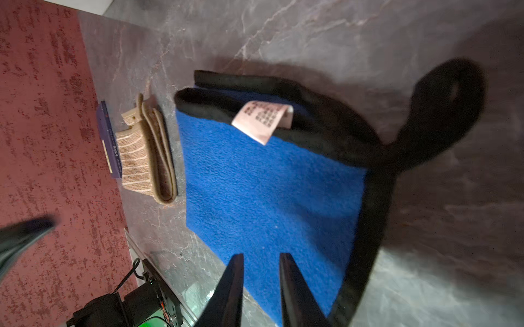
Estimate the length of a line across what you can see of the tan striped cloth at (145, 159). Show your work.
True size ~ 13.2 cm
Edges: (136, 101), (151, 195)
Size in pixels = sqrt((151 - 136)**2 + (195 - 101)**2) = 95 px
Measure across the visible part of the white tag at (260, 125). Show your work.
True size ~ 2.2 cm
Edges: (252, 138), (275, 103)
Size in pixels = sqrt((275 - 252)**2 + (138 - 103)**2) = 42 px
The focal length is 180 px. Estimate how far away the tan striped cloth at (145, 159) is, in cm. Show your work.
Distance from the camera = focal length * true size / size in pixels = 180 * 13.2 / 95 = 25.0 cm
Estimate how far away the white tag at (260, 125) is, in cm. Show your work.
Distance from the camera = focal length * true size / size in pixels = 180 * 2.2 / 42 = 9.4 cm
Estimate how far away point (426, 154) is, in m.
0.076
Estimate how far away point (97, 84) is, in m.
0.487
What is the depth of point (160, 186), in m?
0.263
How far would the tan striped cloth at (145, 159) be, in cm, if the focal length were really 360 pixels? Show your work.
Distance from the camera = focal length * true size / size in pixels = 360 * 13.2 / 95 = 50.0 cm
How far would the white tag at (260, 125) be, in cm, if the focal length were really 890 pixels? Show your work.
Distance from the camera = focal length * true size / size in pixels = 890 * 2.2 / 42 = 46.6 cm
